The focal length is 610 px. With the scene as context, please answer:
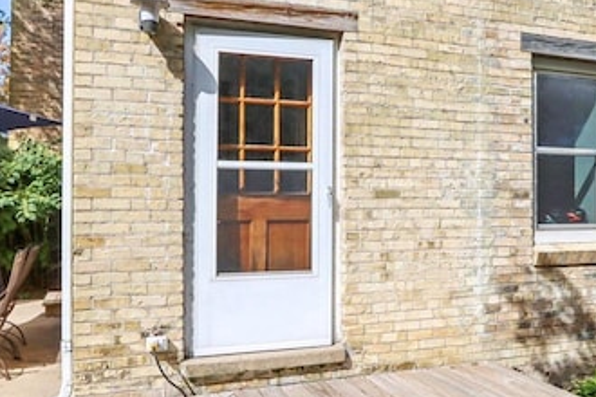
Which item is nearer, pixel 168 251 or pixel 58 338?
pixel 168 251

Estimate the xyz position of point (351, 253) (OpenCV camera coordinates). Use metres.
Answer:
(0.40, 0.41, 4.50)

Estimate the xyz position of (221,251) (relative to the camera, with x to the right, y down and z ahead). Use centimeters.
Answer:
(-54, 38, 437)

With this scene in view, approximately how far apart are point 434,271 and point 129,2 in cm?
291

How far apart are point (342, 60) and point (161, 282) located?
204 centimetres

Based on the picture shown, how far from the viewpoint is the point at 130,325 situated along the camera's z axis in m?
4.03

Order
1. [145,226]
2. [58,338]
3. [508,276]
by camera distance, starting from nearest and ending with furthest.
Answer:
[145,226]
[508,276]
[58,338]

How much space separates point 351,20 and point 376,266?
1.83 meters

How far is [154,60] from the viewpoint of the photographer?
4.09m

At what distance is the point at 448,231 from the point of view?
4776mm

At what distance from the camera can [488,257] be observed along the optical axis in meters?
4.90

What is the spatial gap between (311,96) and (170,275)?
1.64m

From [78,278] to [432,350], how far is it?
264cm

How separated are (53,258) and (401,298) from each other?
7.14 m

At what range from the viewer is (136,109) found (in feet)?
13.3

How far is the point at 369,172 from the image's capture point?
454cm

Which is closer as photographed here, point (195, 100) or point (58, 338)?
point (195, 100)

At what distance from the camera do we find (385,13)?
4.62m

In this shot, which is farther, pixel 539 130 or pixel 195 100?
pixel 539 130

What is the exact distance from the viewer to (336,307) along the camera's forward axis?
4.56m

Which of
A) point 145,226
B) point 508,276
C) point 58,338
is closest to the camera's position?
point 145,226

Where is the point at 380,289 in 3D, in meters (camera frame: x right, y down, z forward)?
(0.62, 0.69, 4.57)

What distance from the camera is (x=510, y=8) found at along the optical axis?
4.99 m
